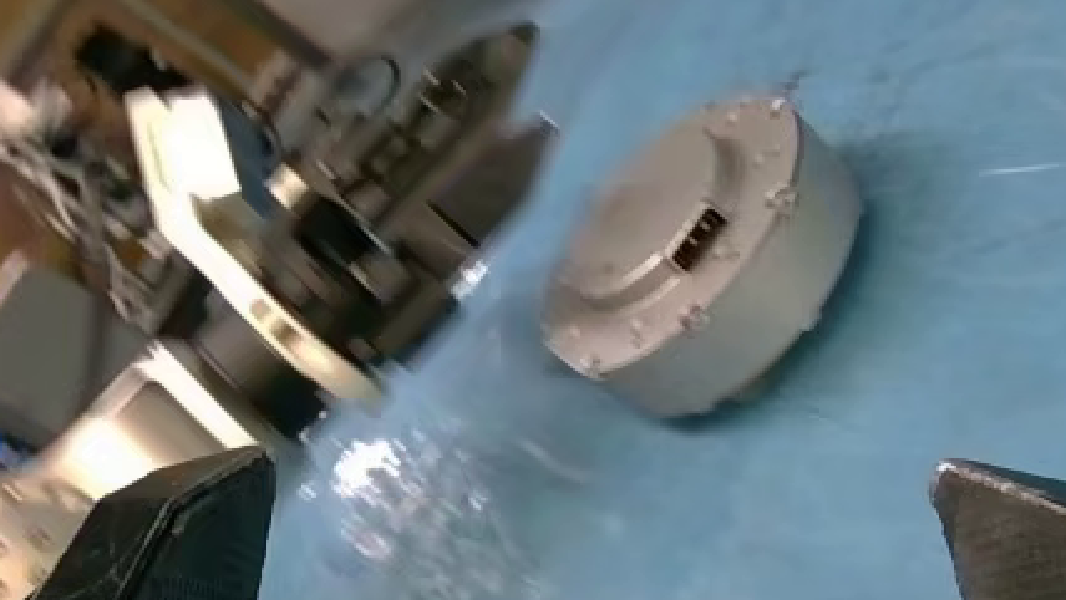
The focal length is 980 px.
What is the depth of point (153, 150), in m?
0.264
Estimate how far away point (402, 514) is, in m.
0.388
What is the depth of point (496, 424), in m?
0.367
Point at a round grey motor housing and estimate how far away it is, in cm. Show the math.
Pixel: (708, 260)
Opposite edges: (588, 376), (822, 142)
Apparent size = √((822 - 588)² + (376 - 142)²) = 331 px
Real size ≈ 8.3 cm
Distance = focal length · real size / apparent size = 980 · 8.3 / 331 = 24.6 cm
